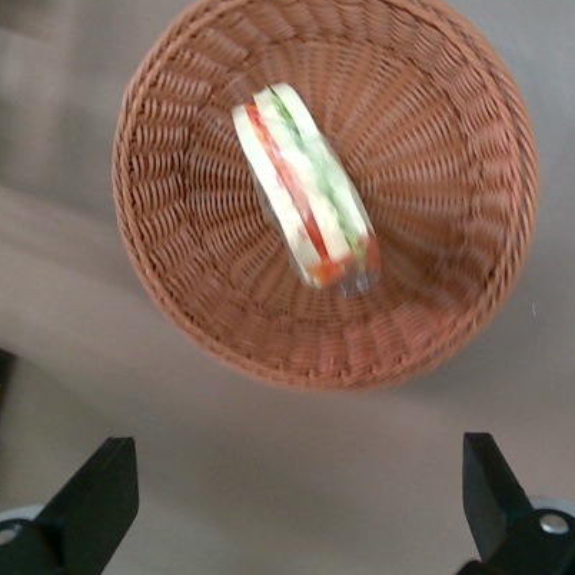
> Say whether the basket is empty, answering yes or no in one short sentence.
No, there is a sandwich in it.
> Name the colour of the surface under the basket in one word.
Grey
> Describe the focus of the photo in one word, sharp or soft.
Soft
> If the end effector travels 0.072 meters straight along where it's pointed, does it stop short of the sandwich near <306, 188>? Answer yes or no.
yes
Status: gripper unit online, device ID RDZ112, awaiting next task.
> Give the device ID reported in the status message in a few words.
RDZ112
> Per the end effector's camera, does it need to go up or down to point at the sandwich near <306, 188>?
up
